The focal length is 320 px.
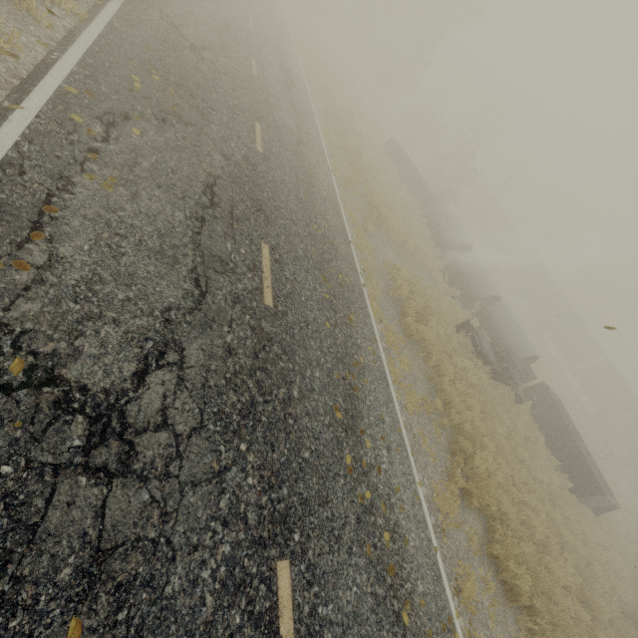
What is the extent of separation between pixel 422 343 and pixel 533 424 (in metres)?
8.95

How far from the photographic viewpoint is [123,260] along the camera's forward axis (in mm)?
3904

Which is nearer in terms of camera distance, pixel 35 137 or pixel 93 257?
pixel 93 257

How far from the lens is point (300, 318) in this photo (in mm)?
5910

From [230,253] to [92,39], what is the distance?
4685 mm

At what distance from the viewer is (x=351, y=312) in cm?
763

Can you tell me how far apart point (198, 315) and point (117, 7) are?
7634 millimetres

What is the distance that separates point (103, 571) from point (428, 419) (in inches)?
292

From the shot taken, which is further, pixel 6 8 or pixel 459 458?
pixel 459 458

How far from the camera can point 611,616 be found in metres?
9.77

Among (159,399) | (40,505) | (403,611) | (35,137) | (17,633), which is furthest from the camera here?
(403,611)

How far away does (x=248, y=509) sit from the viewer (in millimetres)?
3469

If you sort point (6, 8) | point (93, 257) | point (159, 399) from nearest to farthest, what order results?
1. point (159, 399)
2. point (93, 257)
3. point (6, 8)

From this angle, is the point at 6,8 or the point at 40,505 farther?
the point at 6,8

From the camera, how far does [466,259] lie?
20.5 meters

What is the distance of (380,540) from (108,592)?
3.57 meters

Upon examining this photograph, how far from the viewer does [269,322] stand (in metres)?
5.21

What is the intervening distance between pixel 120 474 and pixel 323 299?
481 cm

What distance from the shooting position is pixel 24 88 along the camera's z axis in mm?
4254

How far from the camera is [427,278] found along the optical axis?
1658 centimetres

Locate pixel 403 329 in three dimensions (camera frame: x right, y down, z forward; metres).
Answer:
(2.68, 0.33, 10.13)

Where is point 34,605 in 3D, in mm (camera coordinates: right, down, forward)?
(-1920, 1934, 2152)
